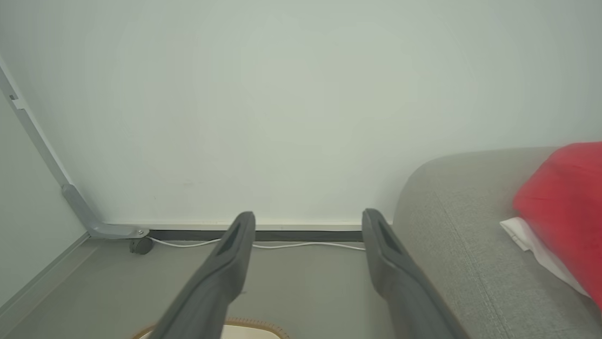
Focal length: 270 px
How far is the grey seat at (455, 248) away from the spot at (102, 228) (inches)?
41.7 in
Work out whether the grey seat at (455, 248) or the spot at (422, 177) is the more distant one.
the spot at (422, 177)
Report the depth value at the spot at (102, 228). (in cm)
89.6 cm
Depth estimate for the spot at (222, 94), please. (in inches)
26.4 in
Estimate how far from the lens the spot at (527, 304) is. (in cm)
21.5 cm
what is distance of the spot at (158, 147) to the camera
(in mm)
766 mm
